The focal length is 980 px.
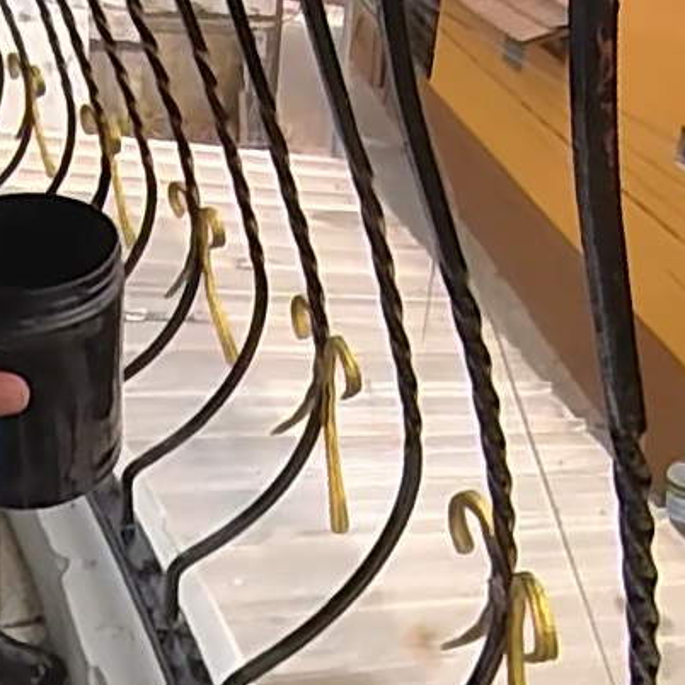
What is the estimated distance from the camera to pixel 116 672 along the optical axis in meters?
0.884

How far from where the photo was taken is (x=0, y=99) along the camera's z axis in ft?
4.521

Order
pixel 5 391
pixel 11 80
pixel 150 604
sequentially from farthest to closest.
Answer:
pixel 11 80, pixel 150 604, pixel 5 391

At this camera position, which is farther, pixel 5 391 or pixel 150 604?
pixel 150 604

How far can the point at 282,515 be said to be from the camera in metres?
2.760

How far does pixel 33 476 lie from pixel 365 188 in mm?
240

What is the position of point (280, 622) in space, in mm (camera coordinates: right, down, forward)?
(-157, 685, 2509)

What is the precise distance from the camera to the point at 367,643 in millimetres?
2404

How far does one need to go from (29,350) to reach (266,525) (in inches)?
94.45

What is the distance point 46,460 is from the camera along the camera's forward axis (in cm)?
47.0

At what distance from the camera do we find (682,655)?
2.720m

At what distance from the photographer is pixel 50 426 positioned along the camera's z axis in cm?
45.9

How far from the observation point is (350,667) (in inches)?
91.57

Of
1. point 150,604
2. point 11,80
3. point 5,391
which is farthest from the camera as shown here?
point 11,80

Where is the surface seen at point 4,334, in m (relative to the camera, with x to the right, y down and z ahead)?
(-0.146, -0.004, 0.418)

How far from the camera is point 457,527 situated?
0.632m

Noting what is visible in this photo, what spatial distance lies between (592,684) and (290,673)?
0.735 meters

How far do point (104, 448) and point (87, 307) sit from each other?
0.078 metres

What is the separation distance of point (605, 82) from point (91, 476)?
31.2 cm

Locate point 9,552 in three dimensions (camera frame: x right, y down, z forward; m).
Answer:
(-0.393, 0.245, 1.172)

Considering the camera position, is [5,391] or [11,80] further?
[11,80]

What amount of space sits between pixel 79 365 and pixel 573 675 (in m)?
2.290
